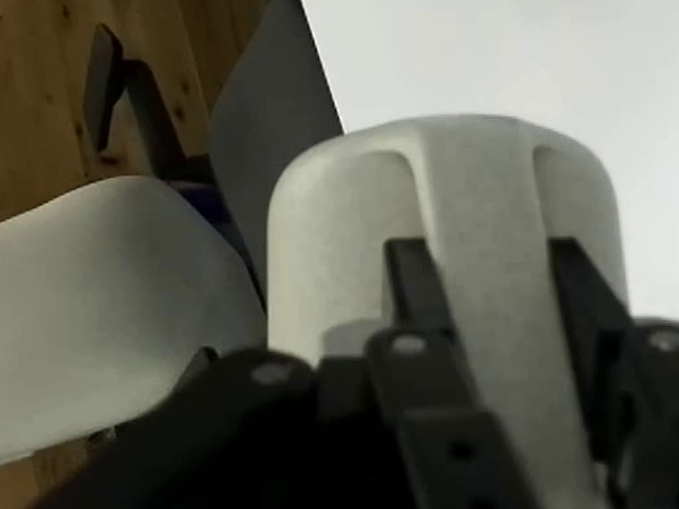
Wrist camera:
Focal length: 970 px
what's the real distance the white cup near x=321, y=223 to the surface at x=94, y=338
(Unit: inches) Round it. approximately 58 inches
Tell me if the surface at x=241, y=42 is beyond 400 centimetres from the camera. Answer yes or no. no
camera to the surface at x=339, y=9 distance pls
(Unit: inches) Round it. approximately 31 inches
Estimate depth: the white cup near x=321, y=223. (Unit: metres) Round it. approximately 0.17 metres
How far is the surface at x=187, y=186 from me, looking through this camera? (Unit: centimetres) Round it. approximately 179 centimetres
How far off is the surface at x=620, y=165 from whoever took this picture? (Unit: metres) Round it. approximately 0.53 metres
